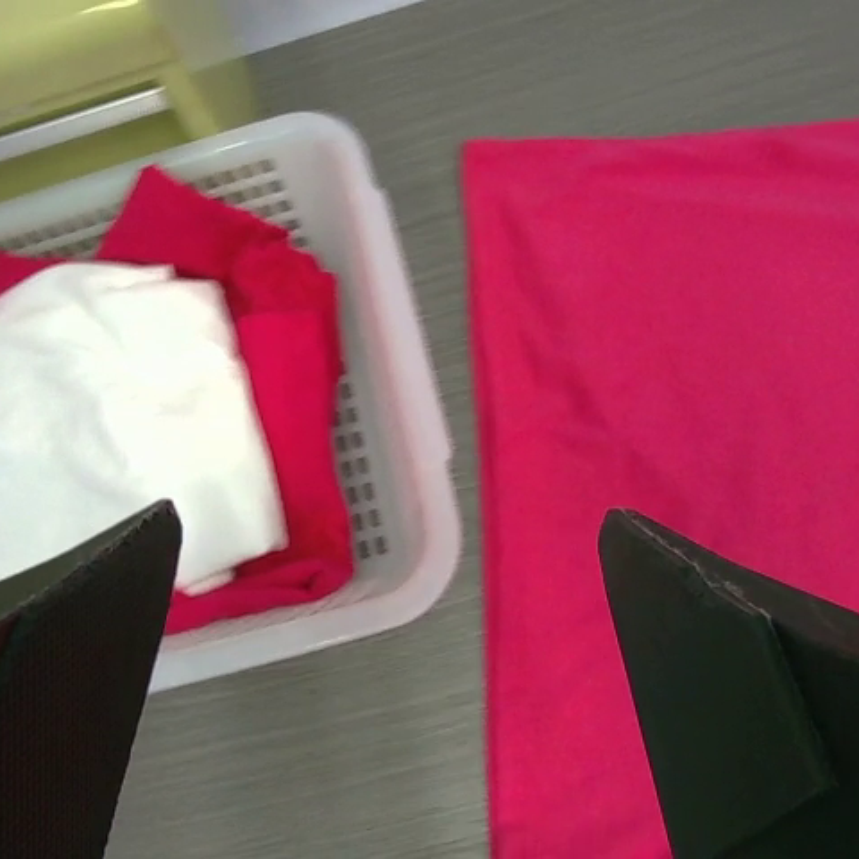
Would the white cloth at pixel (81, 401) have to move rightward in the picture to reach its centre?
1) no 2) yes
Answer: 2
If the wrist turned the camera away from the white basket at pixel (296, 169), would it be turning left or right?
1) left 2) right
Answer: 2
